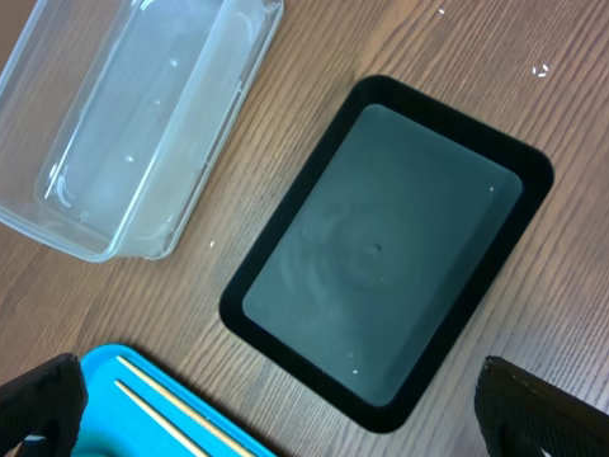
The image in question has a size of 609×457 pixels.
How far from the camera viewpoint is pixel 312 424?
1.251 feet

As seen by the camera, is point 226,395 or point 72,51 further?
point 72,51

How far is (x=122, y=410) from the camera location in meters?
0.405

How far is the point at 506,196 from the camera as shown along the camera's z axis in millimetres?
382

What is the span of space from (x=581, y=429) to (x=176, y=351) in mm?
395

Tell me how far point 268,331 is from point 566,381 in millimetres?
259

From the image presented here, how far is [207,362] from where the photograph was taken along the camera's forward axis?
0.403m

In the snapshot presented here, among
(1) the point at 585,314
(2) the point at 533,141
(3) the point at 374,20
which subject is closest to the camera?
(1) the point at 585,314

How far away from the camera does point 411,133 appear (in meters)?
0.402

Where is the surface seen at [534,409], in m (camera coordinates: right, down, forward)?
(0.041, 0.032, 0.076)

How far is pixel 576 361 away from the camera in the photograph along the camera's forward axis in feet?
1.177

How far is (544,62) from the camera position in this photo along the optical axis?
0.395 m

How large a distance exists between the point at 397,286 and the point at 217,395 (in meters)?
0.203

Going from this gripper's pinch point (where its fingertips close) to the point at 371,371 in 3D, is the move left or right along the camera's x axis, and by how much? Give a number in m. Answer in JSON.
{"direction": "right", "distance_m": 0.066}

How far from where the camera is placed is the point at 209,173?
1.405ft

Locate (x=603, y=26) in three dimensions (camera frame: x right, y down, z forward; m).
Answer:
(0.273, -0.186, 0.392)

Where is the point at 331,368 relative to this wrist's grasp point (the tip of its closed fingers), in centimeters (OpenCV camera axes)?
(3.1, 9.6, 29.0)

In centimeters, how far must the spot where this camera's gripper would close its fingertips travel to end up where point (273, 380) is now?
31.8

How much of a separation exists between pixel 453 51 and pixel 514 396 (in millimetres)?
401

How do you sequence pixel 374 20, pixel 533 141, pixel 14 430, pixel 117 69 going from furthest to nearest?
pixel 117 69, pixel 374 20, pixel 533 141, pixel 14 430

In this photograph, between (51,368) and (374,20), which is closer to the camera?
(51,368)

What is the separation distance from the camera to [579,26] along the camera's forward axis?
0.395 metres

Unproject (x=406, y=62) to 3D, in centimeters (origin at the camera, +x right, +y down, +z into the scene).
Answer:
(10.1, -16.5, 41.5)

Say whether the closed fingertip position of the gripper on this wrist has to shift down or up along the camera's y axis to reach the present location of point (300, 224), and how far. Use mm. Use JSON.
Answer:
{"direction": "up", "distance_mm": 39}

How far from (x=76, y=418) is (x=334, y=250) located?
318 millimetres

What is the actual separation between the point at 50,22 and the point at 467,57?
0.406m

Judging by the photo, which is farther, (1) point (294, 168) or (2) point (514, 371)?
(1) point (294, 168)
